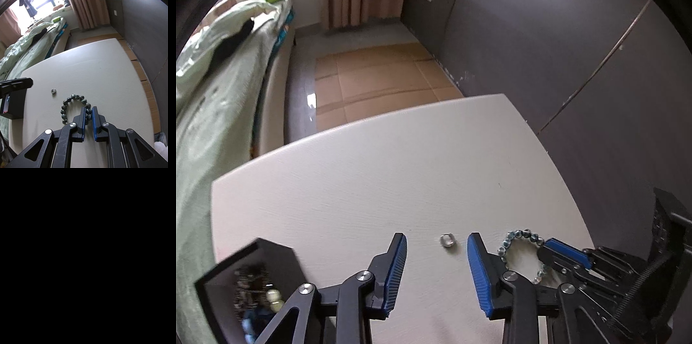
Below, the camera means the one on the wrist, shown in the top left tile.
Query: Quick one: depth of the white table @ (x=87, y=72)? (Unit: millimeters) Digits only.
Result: 174
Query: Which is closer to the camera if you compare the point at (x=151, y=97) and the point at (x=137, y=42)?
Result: point at (x=151, y=97)
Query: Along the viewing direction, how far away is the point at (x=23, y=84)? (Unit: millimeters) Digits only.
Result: 108
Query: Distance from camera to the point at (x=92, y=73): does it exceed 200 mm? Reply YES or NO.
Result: NO
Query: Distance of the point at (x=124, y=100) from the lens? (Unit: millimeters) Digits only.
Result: 117
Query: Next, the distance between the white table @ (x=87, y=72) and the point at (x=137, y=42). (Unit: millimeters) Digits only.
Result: 736
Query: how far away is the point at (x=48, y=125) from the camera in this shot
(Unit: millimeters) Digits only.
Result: 138
